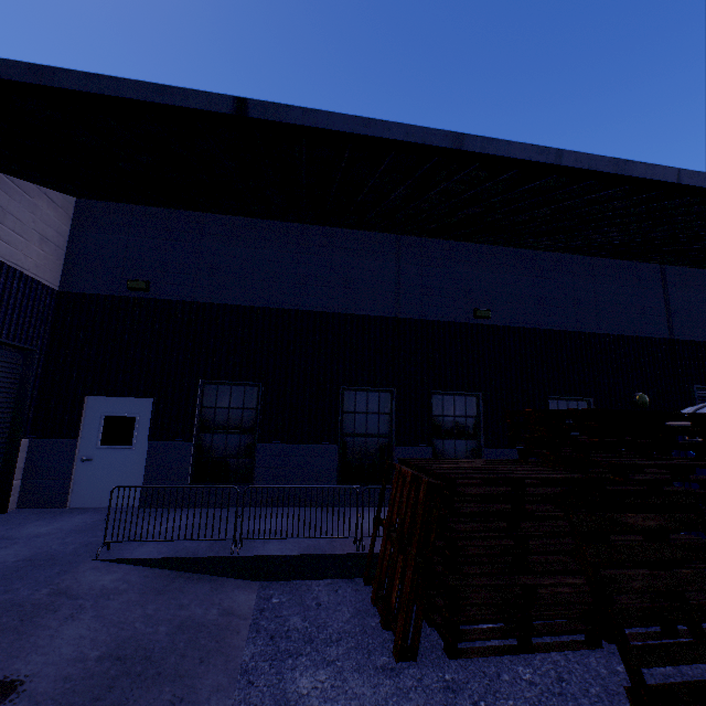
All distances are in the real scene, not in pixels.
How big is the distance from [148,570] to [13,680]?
227 centimetres

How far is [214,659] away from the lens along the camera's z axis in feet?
12.1

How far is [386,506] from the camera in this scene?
893cm

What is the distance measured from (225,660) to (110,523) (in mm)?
4694

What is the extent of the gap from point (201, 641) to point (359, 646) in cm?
176

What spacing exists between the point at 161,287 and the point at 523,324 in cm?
1007

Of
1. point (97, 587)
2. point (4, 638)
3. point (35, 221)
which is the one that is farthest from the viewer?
point (35, 221)

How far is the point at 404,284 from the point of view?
10.1 metres

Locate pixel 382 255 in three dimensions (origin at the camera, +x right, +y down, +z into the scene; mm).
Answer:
(839, -2802, 10133)

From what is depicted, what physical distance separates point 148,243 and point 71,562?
723 centimetres

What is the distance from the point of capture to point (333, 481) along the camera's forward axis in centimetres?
884

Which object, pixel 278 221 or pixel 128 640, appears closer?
pixel 128 640

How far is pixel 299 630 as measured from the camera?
169 inches

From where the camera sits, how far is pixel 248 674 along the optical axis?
11.6ft

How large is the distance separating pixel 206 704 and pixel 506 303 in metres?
10.5

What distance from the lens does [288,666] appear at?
367 cm

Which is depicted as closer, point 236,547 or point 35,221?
point 236,547

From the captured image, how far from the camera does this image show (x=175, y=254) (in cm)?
921

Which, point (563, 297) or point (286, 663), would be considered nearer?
point (286, 663)

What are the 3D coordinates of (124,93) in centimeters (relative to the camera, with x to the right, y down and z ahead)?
(-213, -241, 328)

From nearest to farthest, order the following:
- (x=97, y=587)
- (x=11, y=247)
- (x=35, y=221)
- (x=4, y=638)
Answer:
1. (x=4, y=638)
2. (x=97, y=587)
3. (x=11, y=247)
4. (x=35, y=221)

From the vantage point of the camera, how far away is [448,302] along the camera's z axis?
1020 cm

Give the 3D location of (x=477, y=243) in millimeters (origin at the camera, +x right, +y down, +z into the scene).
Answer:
(3733, -3301, 10617)
